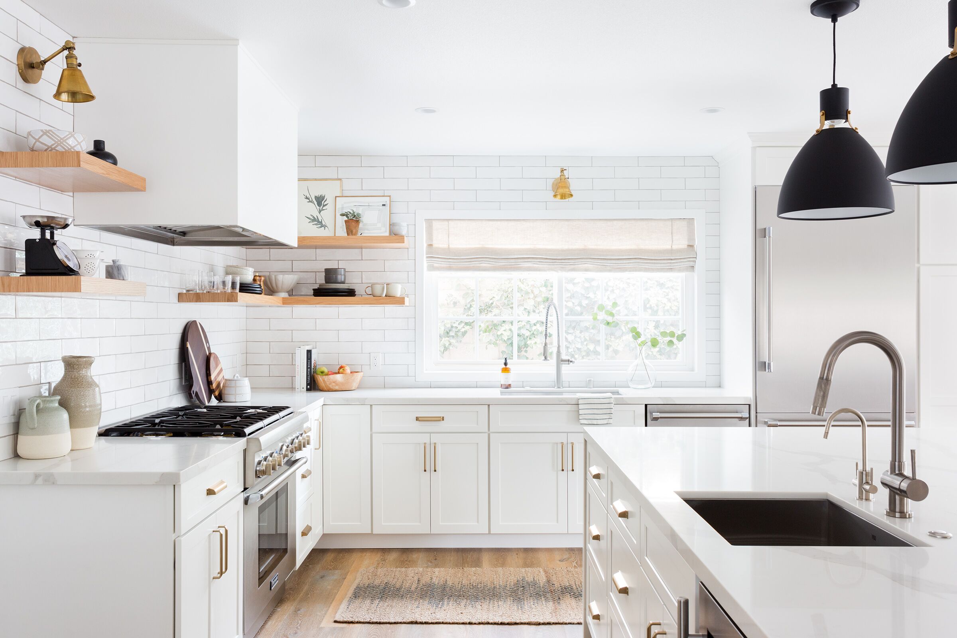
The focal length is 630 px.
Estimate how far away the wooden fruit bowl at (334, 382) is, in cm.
409.8
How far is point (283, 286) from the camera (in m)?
4.188
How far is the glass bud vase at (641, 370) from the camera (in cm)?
435.5
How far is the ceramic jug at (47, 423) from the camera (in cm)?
214.3
